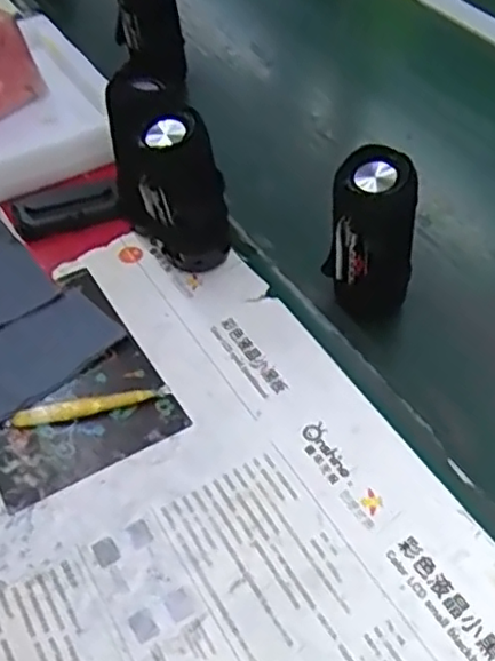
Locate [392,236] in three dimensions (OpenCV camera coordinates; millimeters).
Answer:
(120, -78, 605)

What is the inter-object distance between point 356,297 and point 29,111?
0.494m

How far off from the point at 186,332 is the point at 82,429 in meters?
0.123

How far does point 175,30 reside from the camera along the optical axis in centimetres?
91.1

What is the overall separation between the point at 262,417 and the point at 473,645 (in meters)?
0.223

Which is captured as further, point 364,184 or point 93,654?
point 364,184

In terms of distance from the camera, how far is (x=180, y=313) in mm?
661

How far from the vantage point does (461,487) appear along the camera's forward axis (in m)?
0.523

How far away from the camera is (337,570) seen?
0.492 m

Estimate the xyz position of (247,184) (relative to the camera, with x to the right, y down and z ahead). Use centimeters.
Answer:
(0.1, -21.7, 110.8)

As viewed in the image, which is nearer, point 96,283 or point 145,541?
point 145,541

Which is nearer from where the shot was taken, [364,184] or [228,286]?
[364,184]

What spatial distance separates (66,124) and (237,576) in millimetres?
601

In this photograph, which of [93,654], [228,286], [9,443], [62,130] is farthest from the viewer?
[62,130]

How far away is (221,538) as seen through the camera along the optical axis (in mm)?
513

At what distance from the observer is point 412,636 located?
46.1 centimetres

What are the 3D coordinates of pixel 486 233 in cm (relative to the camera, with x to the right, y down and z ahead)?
(25.1, -10.1, 76.4)

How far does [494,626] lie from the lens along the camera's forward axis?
0.460 m

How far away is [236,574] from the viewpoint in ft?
1.624

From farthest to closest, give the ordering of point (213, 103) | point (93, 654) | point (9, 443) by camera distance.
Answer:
point (213, 103) > point (9, 443) > point (93, 654)

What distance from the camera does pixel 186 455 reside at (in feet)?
1.830

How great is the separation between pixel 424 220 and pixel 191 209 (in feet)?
0.850

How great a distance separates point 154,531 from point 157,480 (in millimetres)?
39
